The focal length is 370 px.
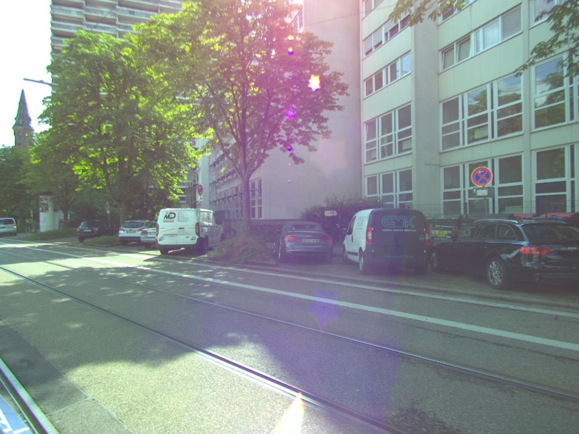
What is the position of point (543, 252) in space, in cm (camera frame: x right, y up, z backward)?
(467, -63, -687)

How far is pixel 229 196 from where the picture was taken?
35.6 metres

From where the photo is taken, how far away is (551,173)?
1710 centimetres

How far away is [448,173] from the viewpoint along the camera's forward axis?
2181 centimetres

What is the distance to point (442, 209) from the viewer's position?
71.2ft

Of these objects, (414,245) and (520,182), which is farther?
(520,182)

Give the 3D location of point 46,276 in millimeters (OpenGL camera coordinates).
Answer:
(-6598, -1583, -9973)

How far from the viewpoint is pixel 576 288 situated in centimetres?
747

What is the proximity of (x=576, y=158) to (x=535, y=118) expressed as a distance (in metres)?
2.62

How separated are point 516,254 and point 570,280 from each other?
94 cm

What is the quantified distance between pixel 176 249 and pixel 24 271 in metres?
5.12

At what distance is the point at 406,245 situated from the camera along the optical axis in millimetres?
9111

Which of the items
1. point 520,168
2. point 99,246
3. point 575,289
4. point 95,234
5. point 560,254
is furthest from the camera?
point 95,234

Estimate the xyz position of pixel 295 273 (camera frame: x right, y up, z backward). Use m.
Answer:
(0.16, -1.54, -10.33)

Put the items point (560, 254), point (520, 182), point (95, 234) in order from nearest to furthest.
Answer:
point (560, 254) → point (520, 182) → point (95, 234)

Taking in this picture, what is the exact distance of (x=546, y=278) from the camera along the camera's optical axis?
6.74m

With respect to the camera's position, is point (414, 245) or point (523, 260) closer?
point (523, 260)

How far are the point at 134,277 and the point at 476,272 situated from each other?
8.43m

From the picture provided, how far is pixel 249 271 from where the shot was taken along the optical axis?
10.9 meters

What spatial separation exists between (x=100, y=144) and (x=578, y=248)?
26.7 meters

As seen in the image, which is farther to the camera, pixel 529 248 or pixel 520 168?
pixel 520 168

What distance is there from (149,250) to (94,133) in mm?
9015

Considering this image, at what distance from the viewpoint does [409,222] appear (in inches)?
360
